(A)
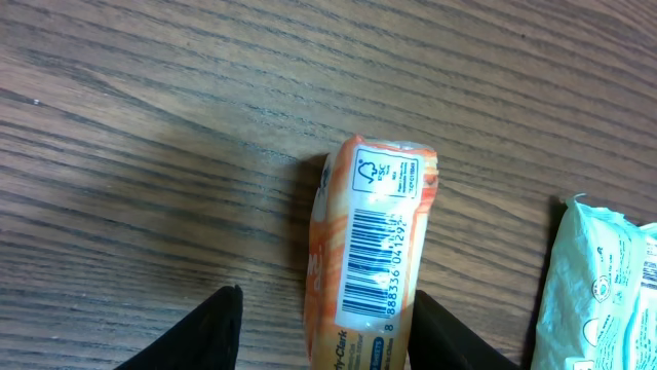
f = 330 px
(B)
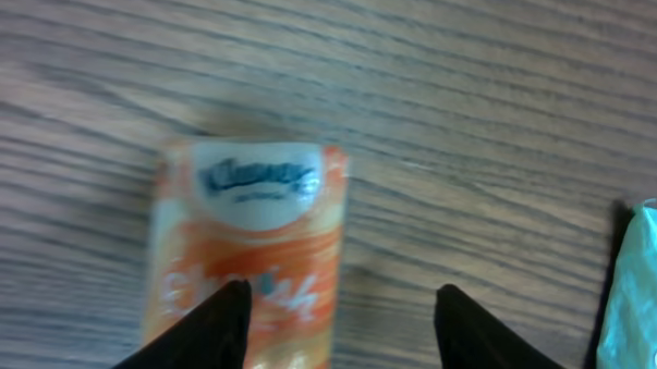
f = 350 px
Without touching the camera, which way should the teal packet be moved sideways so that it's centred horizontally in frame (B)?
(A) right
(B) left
(B) left
